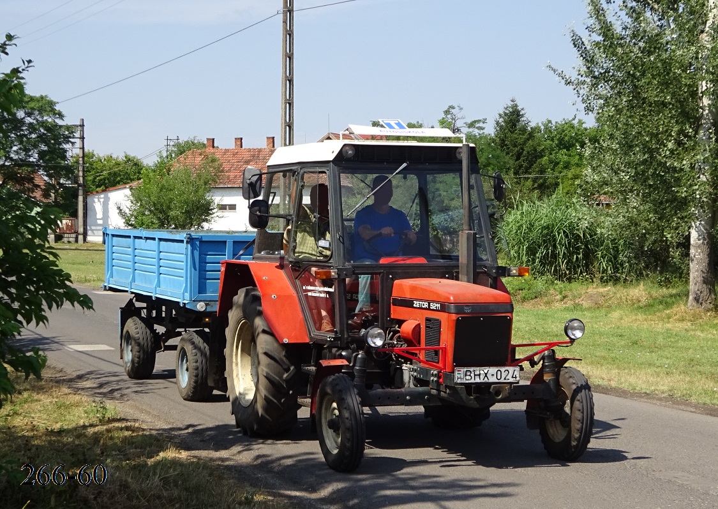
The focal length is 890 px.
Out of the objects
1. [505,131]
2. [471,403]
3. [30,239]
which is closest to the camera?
[30,239]

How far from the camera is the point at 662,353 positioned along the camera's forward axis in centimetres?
1388

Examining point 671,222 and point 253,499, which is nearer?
point 253,499

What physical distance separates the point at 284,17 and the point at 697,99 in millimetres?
11110

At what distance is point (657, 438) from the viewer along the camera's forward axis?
799 cm

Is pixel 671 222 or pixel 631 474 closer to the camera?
pixel 631 474

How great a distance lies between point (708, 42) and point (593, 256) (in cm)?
736

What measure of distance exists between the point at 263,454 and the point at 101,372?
17.5 ft

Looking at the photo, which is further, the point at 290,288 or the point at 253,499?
the point at 290,288

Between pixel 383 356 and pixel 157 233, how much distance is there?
488 centimetres

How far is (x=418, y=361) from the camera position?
6.83 m

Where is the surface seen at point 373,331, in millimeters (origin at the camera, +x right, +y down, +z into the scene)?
(104, 567, 6562)

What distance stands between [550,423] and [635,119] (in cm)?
1154

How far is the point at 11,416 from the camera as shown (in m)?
8.45

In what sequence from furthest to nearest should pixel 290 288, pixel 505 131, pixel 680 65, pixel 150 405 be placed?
pixel 505 131 → pixel 680 65 → pixel 150 405 → pixel 290 288

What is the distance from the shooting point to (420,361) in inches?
268

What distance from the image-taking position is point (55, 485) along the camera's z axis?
5637 millimetres

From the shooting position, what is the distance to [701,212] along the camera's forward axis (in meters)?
17.2

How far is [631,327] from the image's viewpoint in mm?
17109

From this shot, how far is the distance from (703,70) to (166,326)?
1102cm

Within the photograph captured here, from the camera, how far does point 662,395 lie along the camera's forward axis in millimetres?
10352

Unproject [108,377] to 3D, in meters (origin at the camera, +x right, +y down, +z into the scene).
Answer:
(-3.23, 1.59, 11.49)

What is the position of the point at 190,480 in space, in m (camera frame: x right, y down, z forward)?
(-1.15, 1.54, 6.08)
